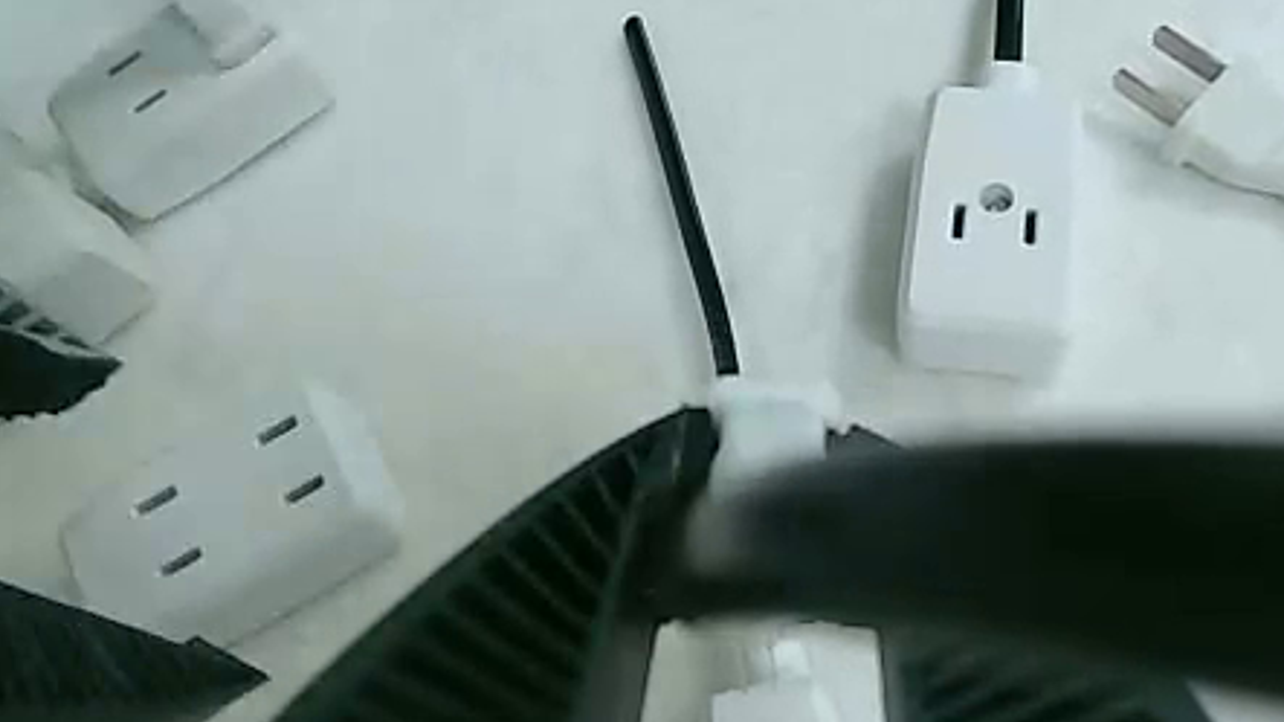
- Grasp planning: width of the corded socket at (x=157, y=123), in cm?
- 4.2 centimetres
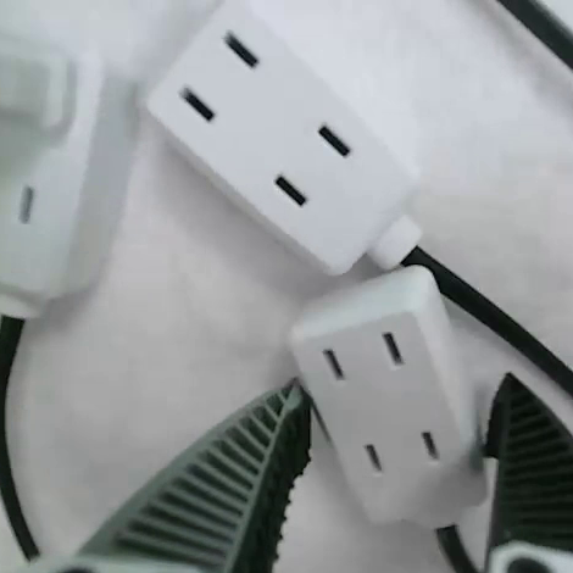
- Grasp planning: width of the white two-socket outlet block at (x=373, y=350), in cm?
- 2.7 centimetres
